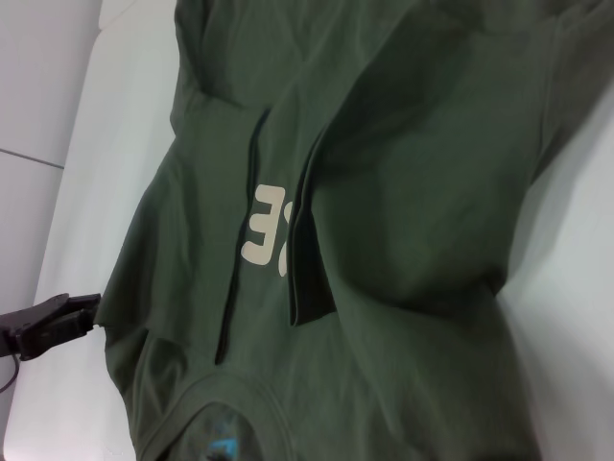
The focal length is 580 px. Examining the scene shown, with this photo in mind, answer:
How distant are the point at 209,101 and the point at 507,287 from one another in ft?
0.993

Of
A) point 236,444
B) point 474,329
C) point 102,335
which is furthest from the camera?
point 102,335

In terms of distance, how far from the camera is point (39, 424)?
2.204 ft

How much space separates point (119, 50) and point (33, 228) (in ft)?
0.935

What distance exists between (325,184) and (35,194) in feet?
2.253

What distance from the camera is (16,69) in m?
0.822

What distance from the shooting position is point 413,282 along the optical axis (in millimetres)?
249

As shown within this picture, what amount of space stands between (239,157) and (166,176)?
0.083m

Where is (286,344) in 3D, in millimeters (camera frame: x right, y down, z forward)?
(-15, 64, 335)

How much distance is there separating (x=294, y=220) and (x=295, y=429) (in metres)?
0.113

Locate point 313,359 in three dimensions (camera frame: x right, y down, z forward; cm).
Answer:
(0.0, 6.8, 31.5)

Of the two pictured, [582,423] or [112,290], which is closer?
[582,423]

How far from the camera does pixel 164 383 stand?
17.01 inches

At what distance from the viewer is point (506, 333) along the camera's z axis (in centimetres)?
23.5

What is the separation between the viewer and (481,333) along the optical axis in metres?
0.239

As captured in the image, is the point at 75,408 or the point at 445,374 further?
the point at 75,408

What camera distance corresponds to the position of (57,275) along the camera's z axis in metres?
0.747

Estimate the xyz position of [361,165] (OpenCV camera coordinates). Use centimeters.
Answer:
(2.4, -3.4, 28.8)

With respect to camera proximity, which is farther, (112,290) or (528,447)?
(112,290)

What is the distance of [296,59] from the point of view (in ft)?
1.311

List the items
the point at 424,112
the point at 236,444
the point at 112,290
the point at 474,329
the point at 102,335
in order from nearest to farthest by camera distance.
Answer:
the point at 474,329
the point at 424,112
the point at 236,444
the point at 112,290
the point at 102,335

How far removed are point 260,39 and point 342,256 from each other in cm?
24.9

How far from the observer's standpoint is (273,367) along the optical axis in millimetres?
339
